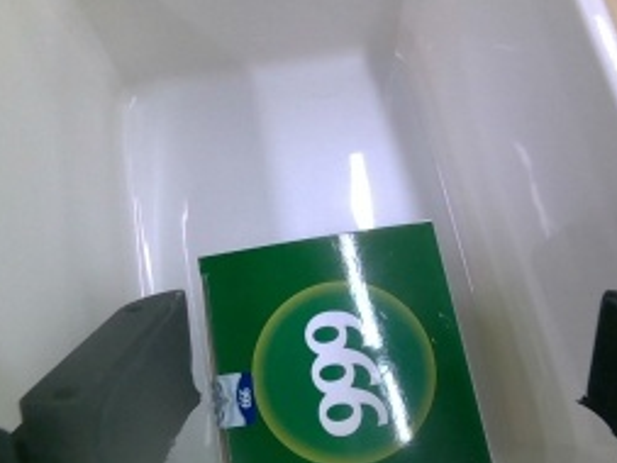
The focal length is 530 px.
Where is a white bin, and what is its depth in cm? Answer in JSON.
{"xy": [137, 132], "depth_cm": 26.2}
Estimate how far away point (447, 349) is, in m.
0.16
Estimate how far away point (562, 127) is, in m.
0.16
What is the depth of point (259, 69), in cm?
26.8
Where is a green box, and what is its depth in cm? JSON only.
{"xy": [357, 452], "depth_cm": 14.8}
